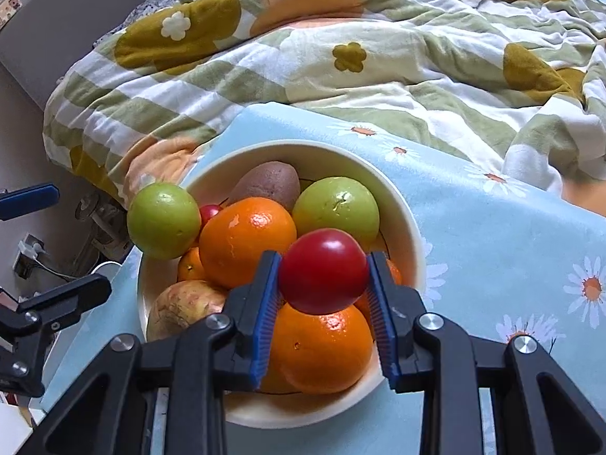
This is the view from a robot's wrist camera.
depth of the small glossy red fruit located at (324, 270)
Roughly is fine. The camera is 0.11 m from the small glossy red fruit located at (324, 270).
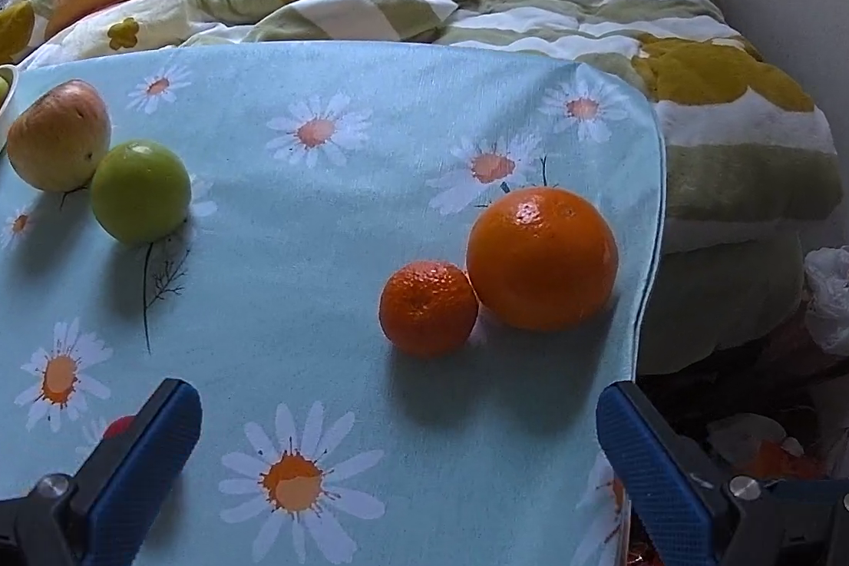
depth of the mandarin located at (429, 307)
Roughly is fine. The camera is 0.17 m from the mandarin located at (429, 307).
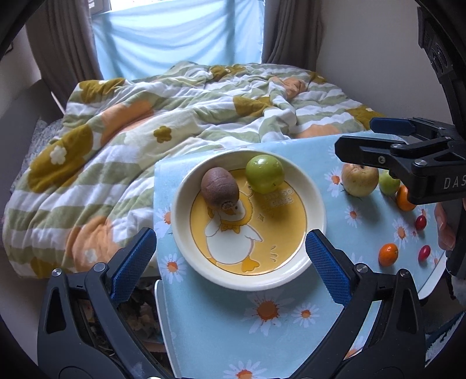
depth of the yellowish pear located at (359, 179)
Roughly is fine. The camera is 0.24 m from the yellowish pear located at (359, 179).
